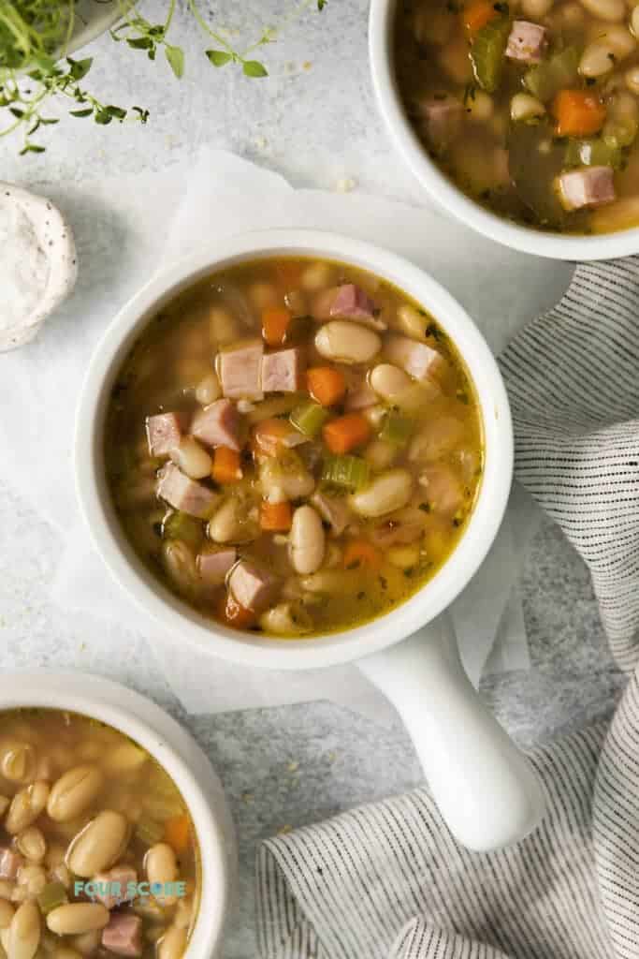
The white bowl near (x=430, y=651) lies at roughly 50.6 centimetres from the camera.
The white bowl near (x=430, y=651) and the bowl of soup near (x=311, y=479) sit about 6.0 centimetres from each other.
In this image, the depth of the pink ham chunk near (x=186, y=493) is roughly 50.6 centimetres.
As far as I can tell, the celery piece near (x=490, y=52) is 50.7 centimetres from the camera.
Along the camera's viewing axis, the orange carrot piece near (x=577, y=113) is 50.9 centimetres out.
The range from the camera to pixel (x=593, y=512) is 53.9 centimetres.
The Euclidean distance from the pink ham chunk near (x=186, y=493) to the orange carrot piece near (x=577, y=113) measures 15.7 centimetres.
